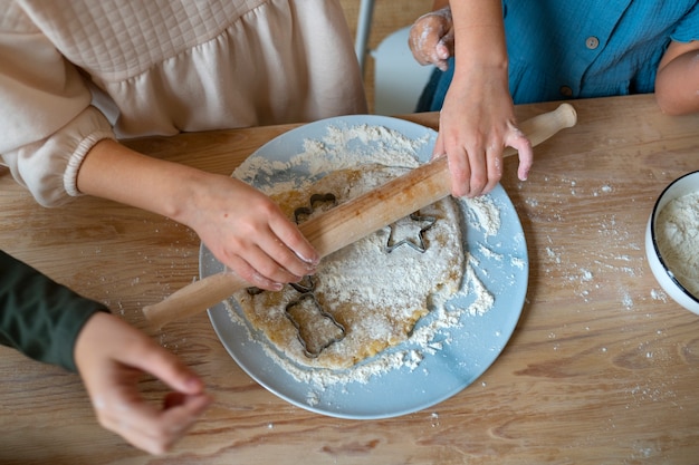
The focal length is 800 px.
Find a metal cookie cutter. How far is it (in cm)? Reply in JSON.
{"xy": [314, 325], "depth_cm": 73.6}
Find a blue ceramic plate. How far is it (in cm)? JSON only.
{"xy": [434, 365], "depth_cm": 72.7}
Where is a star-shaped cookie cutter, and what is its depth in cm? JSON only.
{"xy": [408, 239], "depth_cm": 77.6}
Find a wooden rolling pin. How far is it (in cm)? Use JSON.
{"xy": [354, 221], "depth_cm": 73.2}
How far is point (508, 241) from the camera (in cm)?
78.9
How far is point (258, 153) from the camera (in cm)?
82.1
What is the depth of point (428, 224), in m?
0.787
